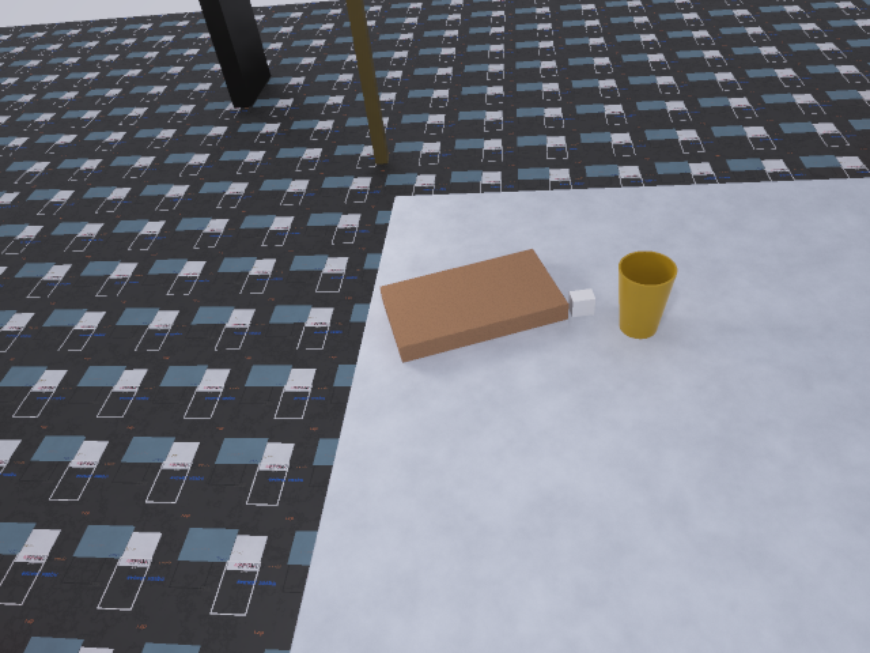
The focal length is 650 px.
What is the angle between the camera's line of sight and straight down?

46 deg.

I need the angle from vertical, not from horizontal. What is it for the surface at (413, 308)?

90 deg.

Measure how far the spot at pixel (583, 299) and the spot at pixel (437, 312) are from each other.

218 mm.

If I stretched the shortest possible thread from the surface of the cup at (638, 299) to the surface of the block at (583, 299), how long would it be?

36 mm.

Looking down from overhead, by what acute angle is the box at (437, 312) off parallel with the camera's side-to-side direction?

15 deg.

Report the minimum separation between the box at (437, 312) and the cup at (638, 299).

71 mm.

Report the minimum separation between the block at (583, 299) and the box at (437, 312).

8 mm.

